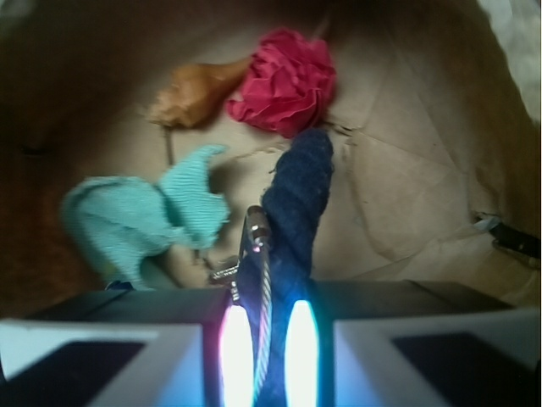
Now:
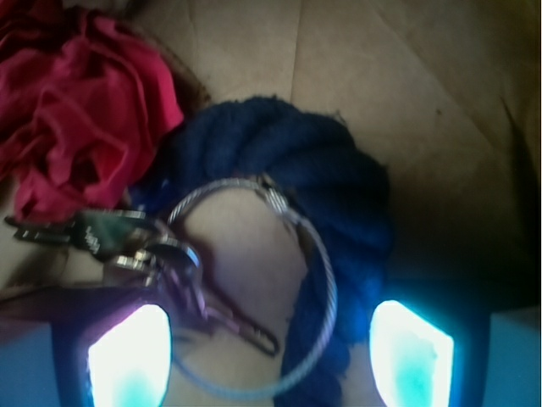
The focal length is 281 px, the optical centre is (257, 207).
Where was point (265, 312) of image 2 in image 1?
[325, 216]
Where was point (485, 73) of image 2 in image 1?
[463, 133]
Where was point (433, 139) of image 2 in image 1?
[428, 157]
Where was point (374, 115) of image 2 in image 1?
[403, 139]
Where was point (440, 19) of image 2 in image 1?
[447, 103]
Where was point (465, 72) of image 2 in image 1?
[452, 130]
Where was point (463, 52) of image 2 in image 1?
[454, 121]
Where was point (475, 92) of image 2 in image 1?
[455, 141]
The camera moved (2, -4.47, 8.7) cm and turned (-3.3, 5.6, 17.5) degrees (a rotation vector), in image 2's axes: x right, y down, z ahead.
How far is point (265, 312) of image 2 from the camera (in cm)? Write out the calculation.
In image 1: (325, 216)
Lens distortion: small
With the camera's turn undone = (325, 216) rotated by (3.3, -5.6, -17.5) degrees = (294, 184)
Parallax in y = 184 - 312 = -128 px
Pixels from centre = 184 - 207 = -23 px
Depth = (focal length * move down - pixels from centre * move ahead) / parallax = (281 * (-4.47) - (-23) * 8.7) / (-128) = (-1256.07 - (-200.1)) / (-128) = -1055.97 / (-128) = 8.2 cm
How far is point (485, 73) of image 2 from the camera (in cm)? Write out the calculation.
In image 1: (463, 133)
Lens distortion: too large to triangulate
Estimated depth ≈ 7.0 cm
